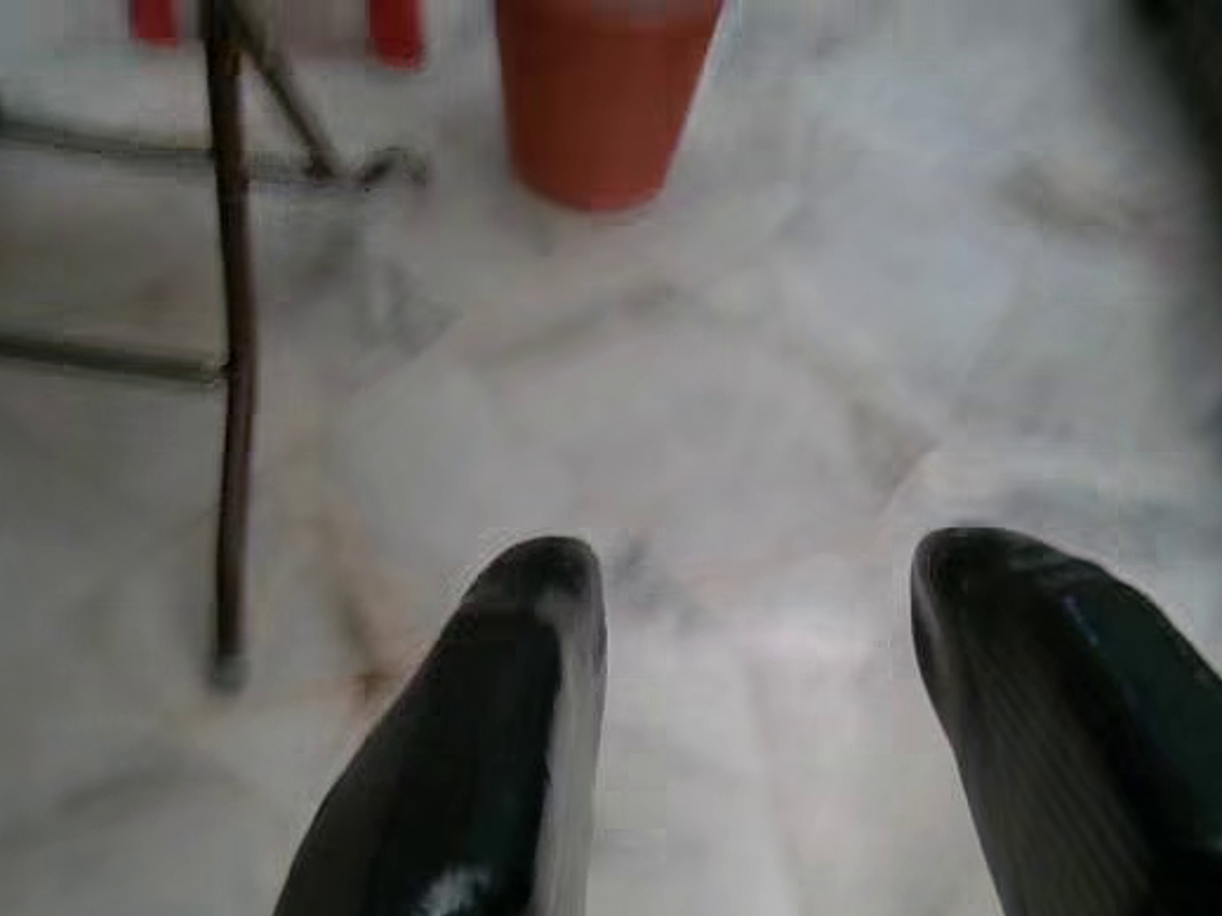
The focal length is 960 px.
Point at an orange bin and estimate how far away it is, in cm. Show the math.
Position in the image: (603, 93)
Endpoints: (505, 105), (691, 105)
Apparent size = 691 - 505 = 186 px
Actual size ≈ 19.1 cm
Distance from the camera = focal length * actual size / apparent size = 960 * 19.1 / 186 = 98.6 cm
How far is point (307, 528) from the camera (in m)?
0.841
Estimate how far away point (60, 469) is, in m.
0.846
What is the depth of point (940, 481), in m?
0.959
